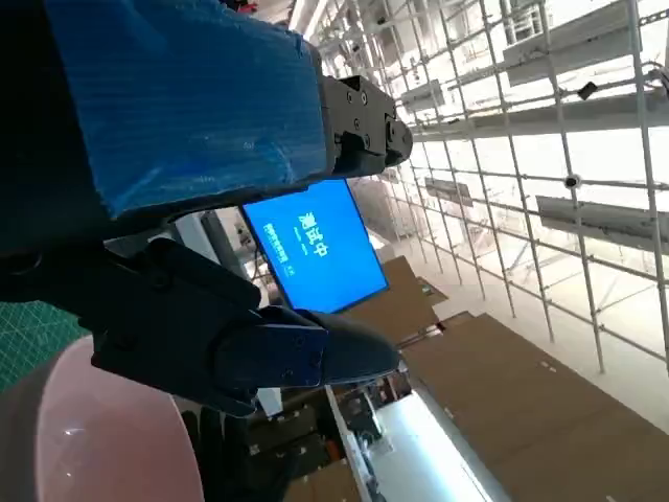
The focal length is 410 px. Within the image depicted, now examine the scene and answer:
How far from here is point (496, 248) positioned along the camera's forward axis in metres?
4.299

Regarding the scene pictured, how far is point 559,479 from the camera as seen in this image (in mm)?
2071

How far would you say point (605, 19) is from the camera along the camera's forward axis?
230.1 cm

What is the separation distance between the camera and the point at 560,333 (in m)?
3.518

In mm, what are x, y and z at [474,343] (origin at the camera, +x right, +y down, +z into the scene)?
(1130, 722, 3283)

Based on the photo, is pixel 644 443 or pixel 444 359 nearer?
pixel 644 443

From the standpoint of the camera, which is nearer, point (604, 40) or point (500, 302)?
point (604, 40)

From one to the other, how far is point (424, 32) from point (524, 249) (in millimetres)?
2393

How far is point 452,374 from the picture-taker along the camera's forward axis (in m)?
3.026

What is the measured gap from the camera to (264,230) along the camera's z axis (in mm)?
1316

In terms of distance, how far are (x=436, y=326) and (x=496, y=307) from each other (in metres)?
0.715

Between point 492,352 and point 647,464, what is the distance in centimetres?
118.4

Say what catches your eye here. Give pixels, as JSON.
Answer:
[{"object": "bowl", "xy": [85, 429]}]

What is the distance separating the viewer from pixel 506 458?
2.278 meters

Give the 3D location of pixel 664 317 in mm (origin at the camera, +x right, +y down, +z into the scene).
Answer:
(2119, 408, 2597)

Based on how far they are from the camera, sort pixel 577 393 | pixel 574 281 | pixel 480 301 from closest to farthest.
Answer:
1. pixel 577 393
2. pixel 574 281
3. pixel 480 301

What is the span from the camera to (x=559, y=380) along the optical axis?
2.683 m

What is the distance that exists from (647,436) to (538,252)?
1.845 m
